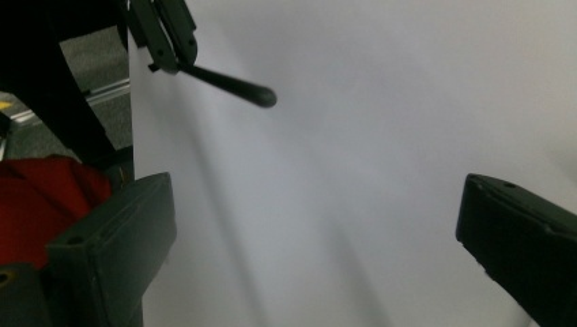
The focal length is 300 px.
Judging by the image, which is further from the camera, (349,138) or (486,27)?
(486,27)

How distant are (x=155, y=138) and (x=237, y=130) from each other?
67 mm

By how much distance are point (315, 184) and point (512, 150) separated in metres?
0.135

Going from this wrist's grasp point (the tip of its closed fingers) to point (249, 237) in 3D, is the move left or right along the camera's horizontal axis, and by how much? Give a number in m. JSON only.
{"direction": "left", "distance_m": 0.033}

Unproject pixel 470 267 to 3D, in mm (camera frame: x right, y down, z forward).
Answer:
(102, 59, 165)

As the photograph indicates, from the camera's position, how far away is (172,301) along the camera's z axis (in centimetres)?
17.3

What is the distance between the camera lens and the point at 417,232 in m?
0.178

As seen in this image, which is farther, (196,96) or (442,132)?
(196,96)

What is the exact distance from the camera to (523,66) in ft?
0.772

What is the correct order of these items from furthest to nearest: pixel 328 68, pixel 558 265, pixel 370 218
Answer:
1. pixel 328 68
2. pixel 370 218
3. pixel 558 265

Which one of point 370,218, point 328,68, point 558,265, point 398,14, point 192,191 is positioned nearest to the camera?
point 558,265

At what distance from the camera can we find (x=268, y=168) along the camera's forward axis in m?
0.213

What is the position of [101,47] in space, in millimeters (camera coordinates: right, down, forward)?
(-939, -582, 1477)

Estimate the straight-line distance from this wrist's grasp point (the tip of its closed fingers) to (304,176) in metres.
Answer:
0.094

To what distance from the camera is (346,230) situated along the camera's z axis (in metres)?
0.184

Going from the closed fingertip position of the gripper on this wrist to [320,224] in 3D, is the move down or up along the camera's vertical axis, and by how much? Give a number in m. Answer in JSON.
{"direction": "down", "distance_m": 0.032}

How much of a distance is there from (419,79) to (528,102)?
78mm

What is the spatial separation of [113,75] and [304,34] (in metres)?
1.369

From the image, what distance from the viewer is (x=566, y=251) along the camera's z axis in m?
0.060

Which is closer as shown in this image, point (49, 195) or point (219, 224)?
point (219, 224)

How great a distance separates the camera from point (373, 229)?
0.598ft

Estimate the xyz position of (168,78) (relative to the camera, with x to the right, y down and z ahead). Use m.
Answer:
(-0.112, -0.079, 0.275)

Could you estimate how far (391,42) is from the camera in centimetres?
26.6

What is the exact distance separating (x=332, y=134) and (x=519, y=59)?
16.8cm

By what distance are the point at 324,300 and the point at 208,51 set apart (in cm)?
24.4

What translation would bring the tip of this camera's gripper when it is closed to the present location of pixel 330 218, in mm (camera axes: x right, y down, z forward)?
(18, 29, 76)

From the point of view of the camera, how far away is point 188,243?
0.190m
